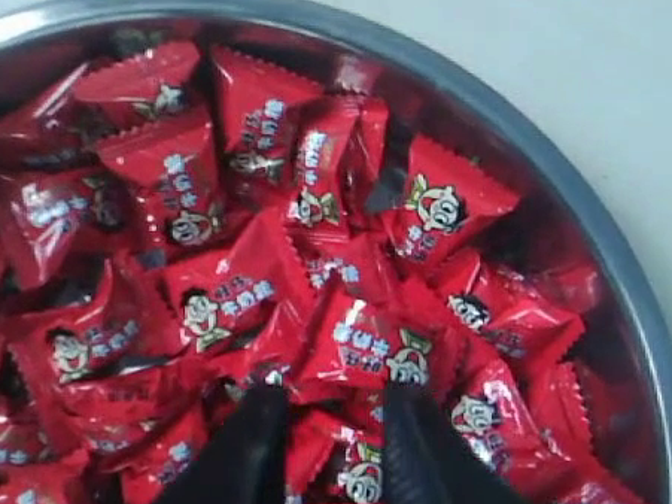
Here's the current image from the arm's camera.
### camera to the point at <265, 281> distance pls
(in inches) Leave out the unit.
7.4

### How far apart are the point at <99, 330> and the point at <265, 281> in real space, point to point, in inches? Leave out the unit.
1.7

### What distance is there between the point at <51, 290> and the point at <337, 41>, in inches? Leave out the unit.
3.8

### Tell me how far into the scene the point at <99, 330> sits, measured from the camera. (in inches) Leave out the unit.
7.2

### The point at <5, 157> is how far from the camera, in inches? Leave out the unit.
7.4

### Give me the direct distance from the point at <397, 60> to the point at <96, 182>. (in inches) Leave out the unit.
3.3

